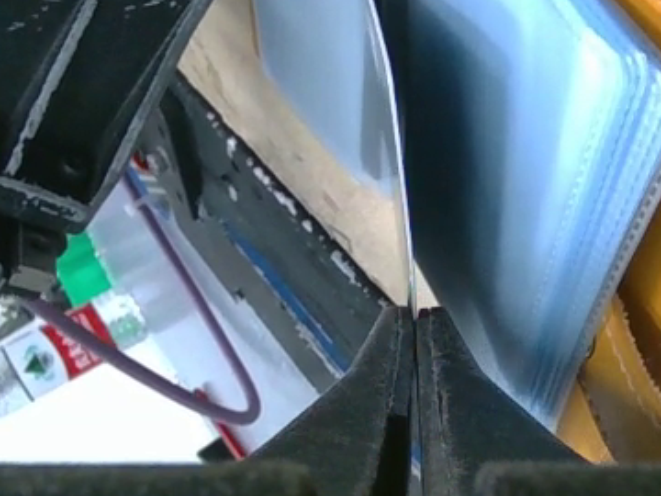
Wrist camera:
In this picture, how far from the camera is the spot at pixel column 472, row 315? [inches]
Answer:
5.5 in.
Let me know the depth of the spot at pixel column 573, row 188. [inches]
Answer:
3.8 in.
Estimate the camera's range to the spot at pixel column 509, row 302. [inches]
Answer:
4.9 in.
